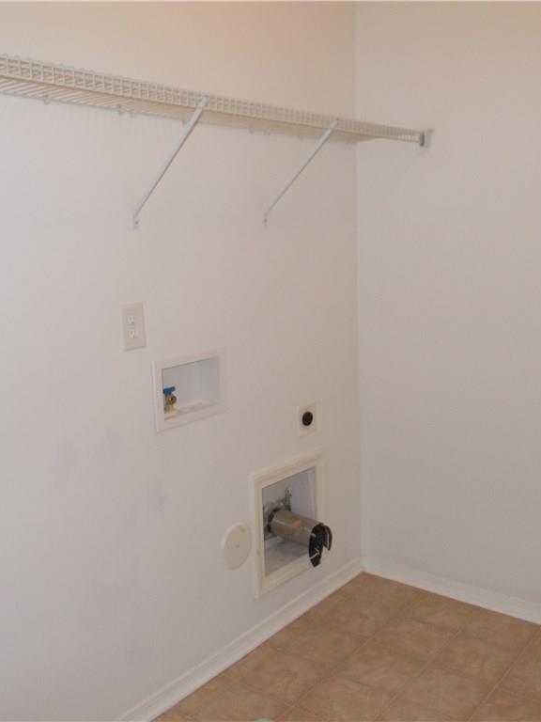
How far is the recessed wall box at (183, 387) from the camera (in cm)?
219.6
